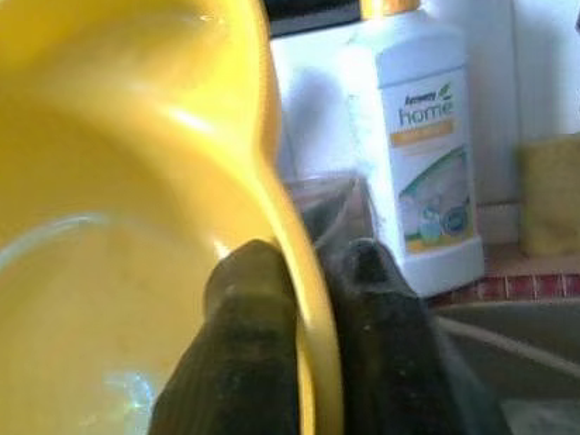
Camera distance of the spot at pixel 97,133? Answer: 5.1 inches.
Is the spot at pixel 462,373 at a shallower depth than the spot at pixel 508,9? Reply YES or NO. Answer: YES.
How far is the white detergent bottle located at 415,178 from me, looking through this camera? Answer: 15.9 inches.
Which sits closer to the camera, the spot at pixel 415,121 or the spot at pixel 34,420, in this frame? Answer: The spot at pixel 34,420.
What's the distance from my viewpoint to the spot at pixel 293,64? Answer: 19.5 inches.
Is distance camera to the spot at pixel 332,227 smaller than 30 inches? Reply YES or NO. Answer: YES.
